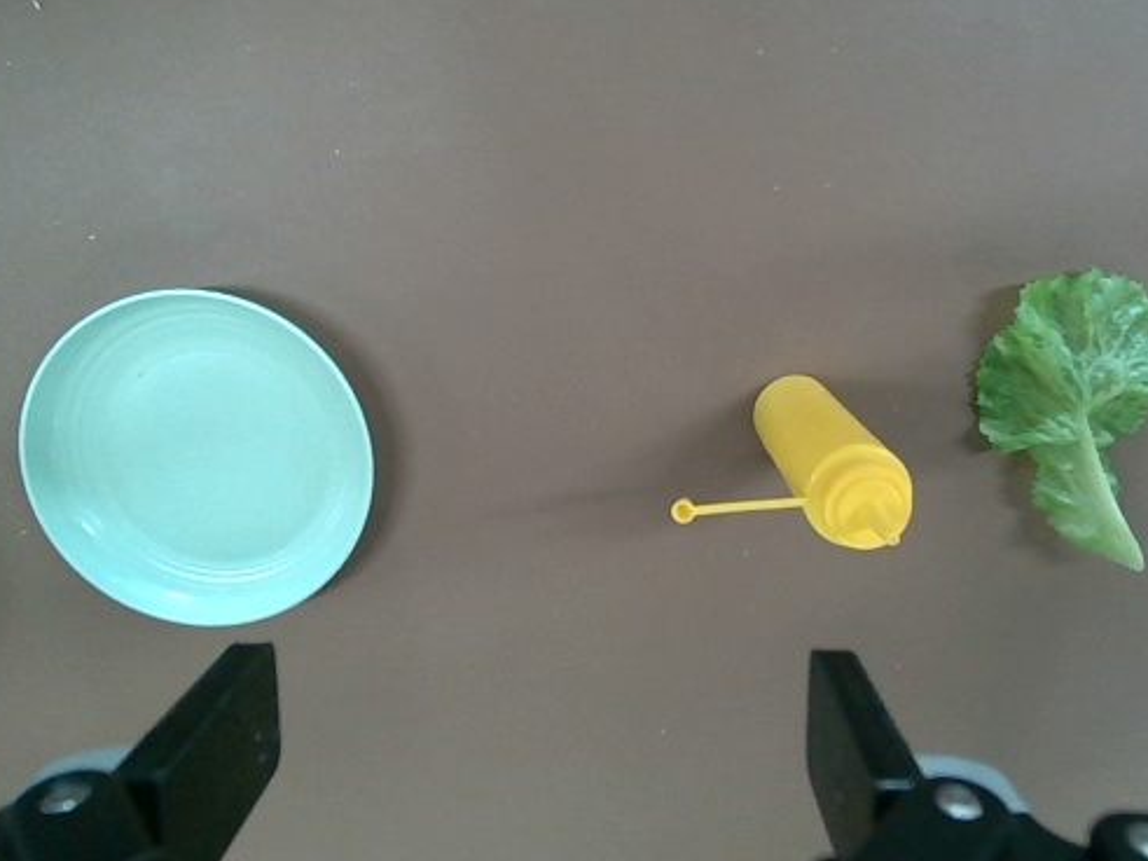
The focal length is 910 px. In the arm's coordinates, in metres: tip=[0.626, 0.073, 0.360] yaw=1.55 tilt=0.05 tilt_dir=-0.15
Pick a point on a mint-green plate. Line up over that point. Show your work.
Mint-green plate: pixel (192, 436)
Going straight down, the gripper lands at: (589, 343)
Offset right in the image: about -0.232 m
Offset up in the image: about -0.051 m
Image right, in the arm's axes = (cos(yaw), sin(yaw)) = (cos(1.55), sin(1.55)) = (0.021, 1.000)
Image up, in the arm's axes = (-sin(yaw), cos(yaw)) = (-1.000, 0.021)
Move = offset right * image right + offset up * image up = -0.232 * (0.021, 1.000) + (-0.051) * (-1.000, 0.021) = (0.046, -0.233) m
New position = tip + move = (0.626, 0.073) + (0.046, -0.233) = (0.672, -0.160) m
Distance to move = sqrt(0.046^2 + (-0.233)^2) = 0.237 m
Lined up before the move (within 0.02 m)? 0.237 >= 0.02, so no
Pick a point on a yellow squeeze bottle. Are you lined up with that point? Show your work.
Yellow squeeze bottle: pixel (852, 487)
Going straight down, the gripper lands at: (589, 343)
Offset right in the image: about 0.114 m
Offset up in the image: about -0.040 m
Image right, in the arm's axes = (cos(yaw), sin(yaw)) = (cos(1.55), sin(1.55)) = (0.021, 1.000)
Image up, in the arm's axes = (-sin(yaw), cos(yaw)) = (-1.000, 0.021)
Move = offset right * image right + offset up * image up = 0.114 * (0.021, 1.000) + (-0.040) * (-1.000, 0.021) = (0.042, 0.113) m
New position = tip + move = (0.626, 0.073) + (0.042, 0.113) = (0.668, 0.186) m
Distance to move = sqrt(0.042^2 + 0.113^2) = 0.121 m
Lined up (within 0.02 m)? 0.121 >= 0.02, so no
